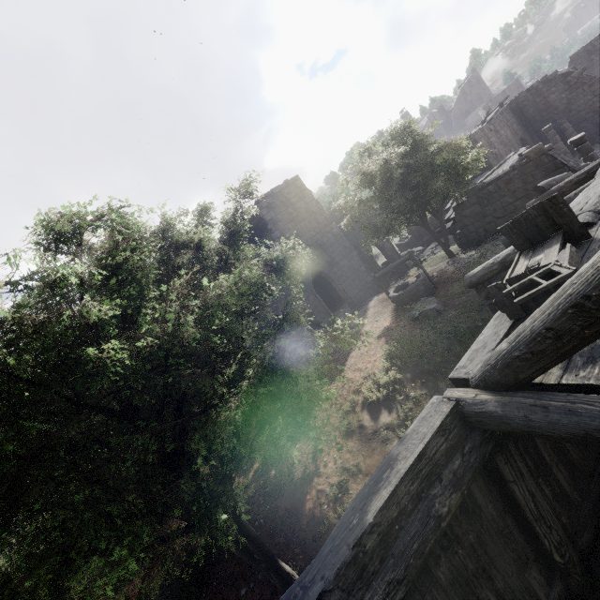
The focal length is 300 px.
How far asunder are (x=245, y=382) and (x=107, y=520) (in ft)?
7.34

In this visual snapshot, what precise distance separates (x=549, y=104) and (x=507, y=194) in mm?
19926

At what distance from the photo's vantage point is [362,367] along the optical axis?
34.8 ft

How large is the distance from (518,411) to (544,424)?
0.21m

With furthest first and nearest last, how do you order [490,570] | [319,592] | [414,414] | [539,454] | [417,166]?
[417,166] → [414,414] → [539,454] → [490,570] → [319,592]

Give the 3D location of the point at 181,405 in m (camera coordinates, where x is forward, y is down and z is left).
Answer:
(5.18, 1.82, 2.05)

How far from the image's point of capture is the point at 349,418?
864 cm

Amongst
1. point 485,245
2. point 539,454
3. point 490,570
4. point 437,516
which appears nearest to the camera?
point 437,516

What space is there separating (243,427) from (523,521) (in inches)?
151

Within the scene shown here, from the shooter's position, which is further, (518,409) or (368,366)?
(368,366)

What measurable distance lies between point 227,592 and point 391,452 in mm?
6136

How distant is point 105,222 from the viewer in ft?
14.2

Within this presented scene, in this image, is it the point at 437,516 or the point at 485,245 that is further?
the point at 485,245

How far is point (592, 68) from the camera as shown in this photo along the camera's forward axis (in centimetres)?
2873

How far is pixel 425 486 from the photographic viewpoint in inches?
125

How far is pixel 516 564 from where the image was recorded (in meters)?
3.69

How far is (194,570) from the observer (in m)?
7.25

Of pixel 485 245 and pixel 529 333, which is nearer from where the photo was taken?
pixel 529 333

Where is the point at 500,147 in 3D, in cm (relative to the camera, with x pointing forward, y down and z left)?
(2366, -1201, -1578)

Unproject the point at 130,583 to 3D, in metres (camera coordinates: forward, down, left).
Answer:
(8.81, 8.33, 4.97)

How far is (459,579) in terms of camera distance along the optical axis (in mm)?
3279

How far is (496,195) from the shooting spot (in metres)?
14.1

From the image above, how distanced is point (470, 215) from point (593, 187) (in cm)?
932
